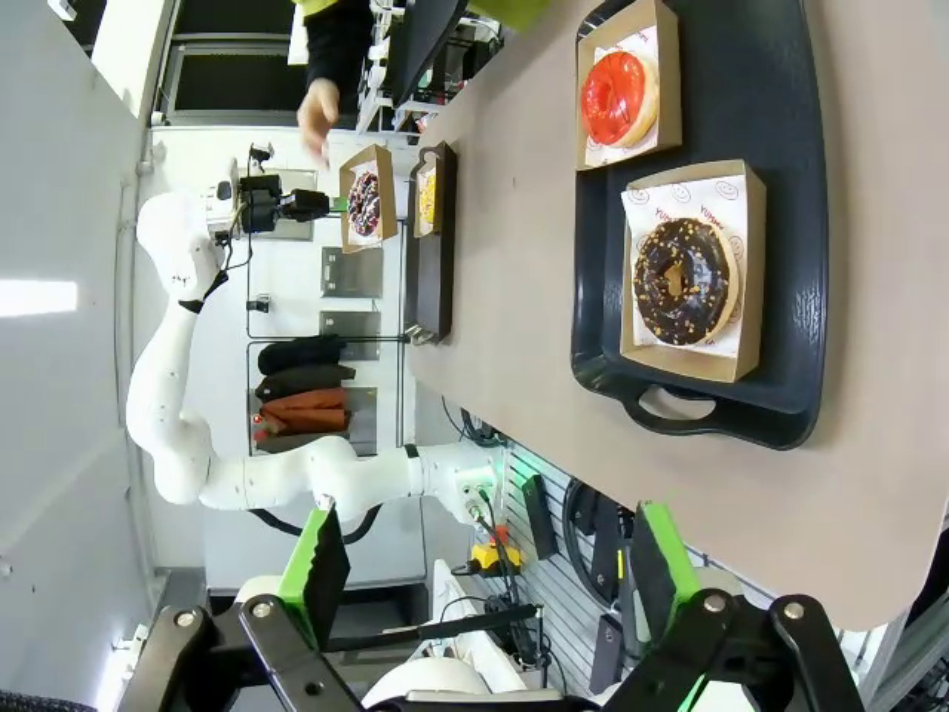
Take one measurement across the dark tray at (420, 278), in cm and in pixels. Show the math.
True size ~ 39.2 cm
Edges: (427, 340), (432, 147)
Size in pixels = sqrt((432 - 427)**2 + (340 - 147)**2) = 193 px
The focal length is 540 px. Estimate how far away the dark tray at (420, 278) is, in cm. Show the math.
Depth = focal length * true size / size in pixels = 540 * 39.2 / 193 = 109.7 cm
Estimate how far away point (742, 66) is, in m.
0.32
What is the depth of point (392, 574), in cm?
468.5
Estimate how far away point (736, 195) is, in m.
0.32
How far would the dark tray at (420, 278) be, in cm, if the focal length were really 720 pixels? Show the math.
Depth = focal length * true size / size in pixels = 720 * 39.2 / 193 = 146.2 cm
